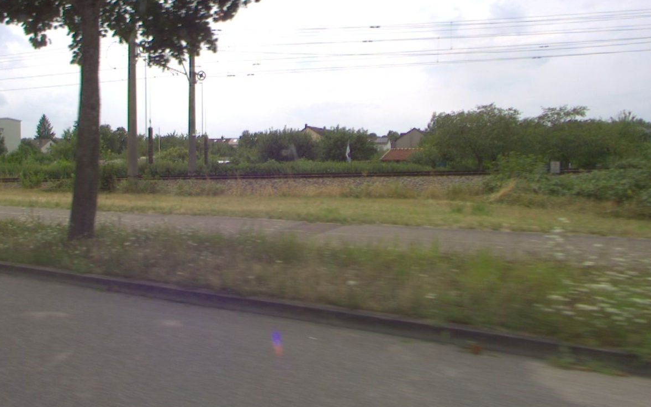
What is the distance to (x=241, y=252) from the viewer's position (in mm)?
7865

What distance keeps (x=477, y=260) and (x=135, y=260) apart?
14.8 feet

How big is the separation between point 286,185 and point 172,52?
12.1m

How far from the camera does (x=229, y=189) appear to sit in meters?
22.9

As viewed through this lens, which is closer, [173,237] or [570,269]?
[570,269]

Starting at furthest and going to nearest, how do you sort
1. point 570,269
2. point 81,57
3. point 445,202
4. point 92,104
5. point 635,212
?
point 445,202 → point 635,212 → point 81,57 → point 92,104 → point 570,269

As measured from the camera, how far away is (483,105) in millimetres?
43678

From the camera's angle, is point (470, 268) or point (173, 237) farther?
point (173, 237)

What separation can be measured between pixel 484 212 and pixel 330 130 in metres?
35.1

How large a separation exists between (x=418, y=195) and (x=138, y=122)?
12.7 meters

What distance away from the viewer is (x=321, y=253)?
8147mm

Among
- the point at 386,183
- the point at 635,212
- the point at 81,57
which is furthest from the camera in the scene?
the point at 386,183

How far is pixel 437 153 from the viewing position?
131 feet

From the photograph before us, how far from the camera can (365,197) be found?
2105 cm

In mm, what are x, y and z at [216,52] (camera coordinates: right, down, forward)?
(-2209, -2942, 10683)

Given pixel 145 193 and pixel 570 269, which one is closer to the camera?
pixel 570 269

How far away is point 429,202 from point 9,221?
541 inches

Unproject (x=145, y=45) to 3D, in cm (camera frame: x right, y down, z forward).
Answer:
(-357, -301, 1025)

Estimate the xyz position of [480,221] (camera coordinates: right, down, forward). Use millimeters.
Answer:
(3549, 382, 13445)

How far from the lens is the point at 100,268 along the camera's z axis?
7.12m

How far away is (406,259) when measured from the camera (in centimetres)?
768

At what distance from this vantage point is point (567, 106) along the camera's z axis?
4345cm

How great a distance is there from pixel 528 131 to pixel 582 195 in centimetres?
2433
